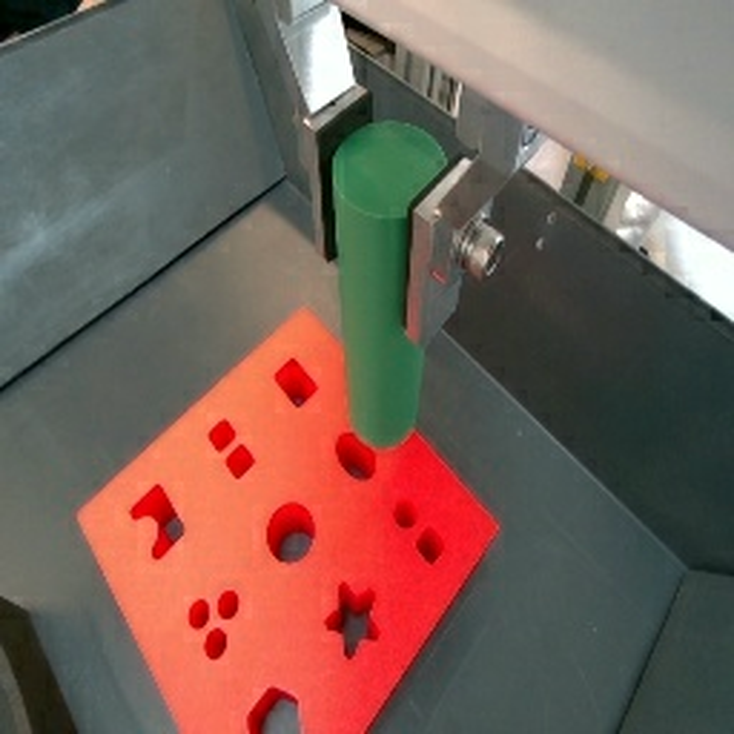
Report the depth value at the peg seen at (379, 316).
Somewhere near 5.4 in.
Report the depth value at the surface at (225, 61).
Somewhere near 20.7 in.
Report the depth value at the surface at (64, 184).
Somewhere near 17.9 in.
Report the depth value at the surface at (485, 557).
Somewhere near 14.9 in.
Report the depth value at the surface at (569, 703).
Somewhere near 13.1 in.
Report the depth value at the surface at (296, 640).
Somewhere near 11.8 in.
